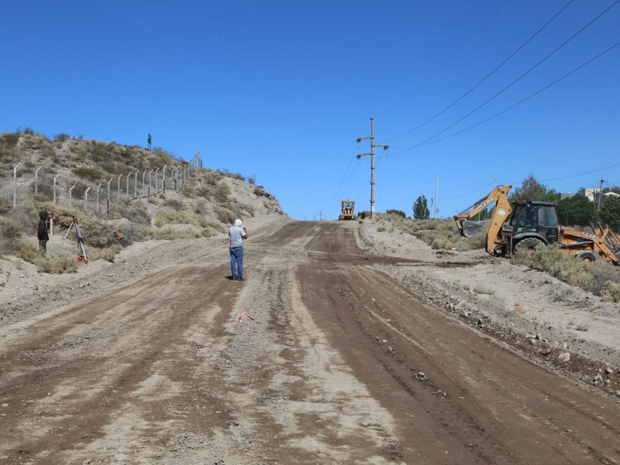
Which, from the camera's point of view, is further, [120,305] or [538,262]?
[538,262]

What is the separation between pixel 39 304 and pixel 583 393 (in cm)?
1109

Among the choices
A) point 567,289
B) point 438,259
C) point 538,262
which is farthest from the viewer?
point 438,259

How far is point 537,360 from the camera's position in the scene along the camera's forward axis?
8803 millimetres

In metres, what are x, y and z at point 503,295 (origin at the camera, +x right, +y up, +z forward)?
(5.82, -1.88, 16.33)

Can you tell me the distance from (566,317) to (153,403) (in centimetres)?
1028

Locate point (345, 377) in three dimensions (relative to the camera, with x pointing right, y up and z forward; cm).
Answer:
(48, -194, 733)

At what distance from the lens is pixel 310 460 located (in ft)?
15.5

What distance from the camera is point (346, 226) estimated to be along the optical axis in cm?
4944

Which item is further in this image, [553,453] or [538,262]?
[538,262]

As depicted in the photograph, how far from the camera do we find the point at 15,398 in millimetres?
6116

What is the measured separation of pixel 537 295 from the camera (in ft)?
52.4

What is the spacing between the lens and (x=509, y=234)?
23.5m

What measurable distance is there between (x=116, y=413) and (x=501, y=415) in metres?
4.13

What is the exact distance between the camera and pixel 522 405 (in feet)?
21.1

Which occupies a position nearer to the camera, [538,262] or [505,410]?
[505,410]

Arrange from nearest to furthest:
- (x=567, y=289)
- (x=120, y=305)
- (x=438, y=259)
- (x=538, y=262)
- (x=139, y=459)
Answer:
(x=139, y=459) < (x=120, y=305) < (x=567, y=289) < (x=538, y=262) < (x=438, y=259)

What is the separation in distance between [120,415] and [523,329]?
8.40m

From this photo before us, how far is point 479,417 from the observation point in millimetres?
5992

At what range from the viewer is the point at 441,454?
497 cm

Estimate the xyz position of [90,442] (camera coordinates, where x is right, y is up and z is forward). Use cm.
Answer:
(-196, -187, 495)

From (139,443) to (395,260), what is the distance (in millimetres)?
21681

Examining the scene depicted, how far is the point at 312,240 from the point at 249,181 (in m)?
42.1
